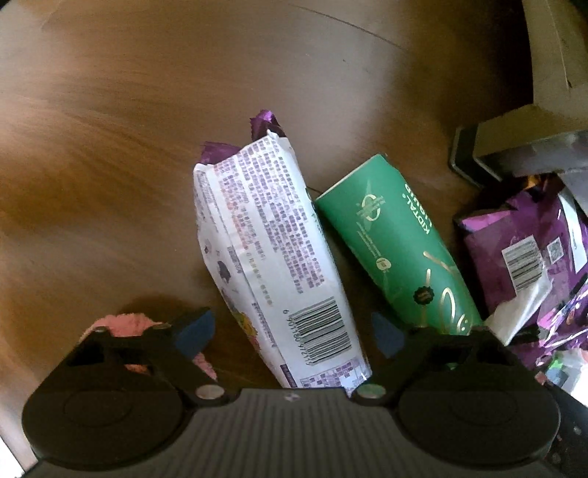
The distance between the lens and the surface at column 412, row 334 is 9.1 cm.
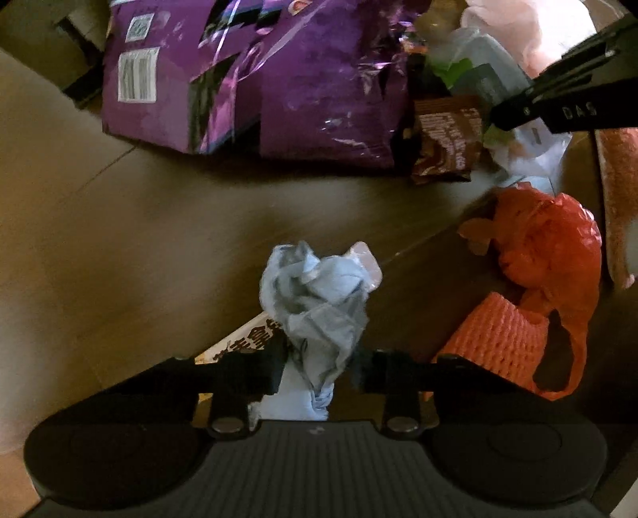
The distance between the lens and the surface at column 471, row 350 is 16.4 cm.
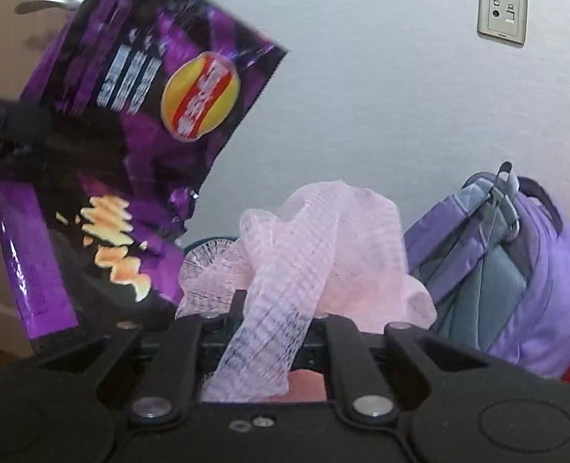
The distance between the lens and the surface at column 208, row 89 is 20.9 cm.
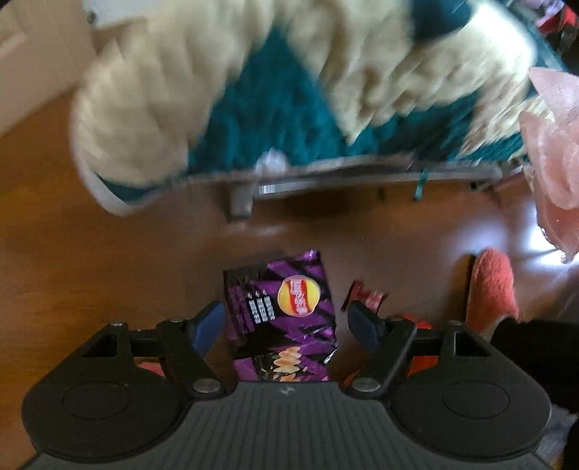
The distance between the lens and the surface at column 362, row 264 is 44.1 cm.
